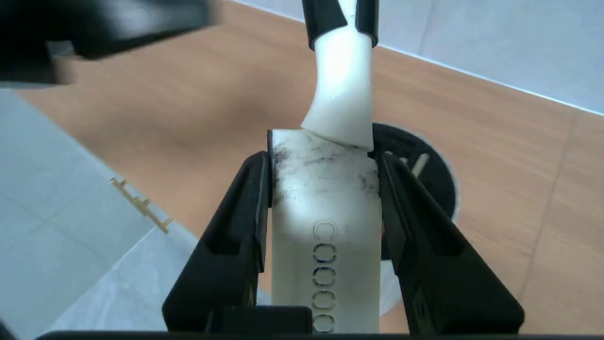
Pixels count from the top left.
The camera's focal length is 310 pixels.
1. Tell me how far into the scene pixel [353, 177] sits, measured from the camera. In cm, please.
About 13 cm.
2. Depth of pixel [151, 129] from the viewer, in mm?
It's about 657 mm away.
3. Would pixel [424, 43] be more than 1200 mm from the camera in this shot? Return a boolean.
false
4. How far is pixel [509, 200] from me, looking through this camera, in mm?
Around 485 mm.
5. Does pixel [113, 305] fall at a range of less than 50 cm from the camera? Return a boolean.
false
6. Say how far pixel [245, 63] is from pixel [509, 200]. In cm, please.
66 cm or so.
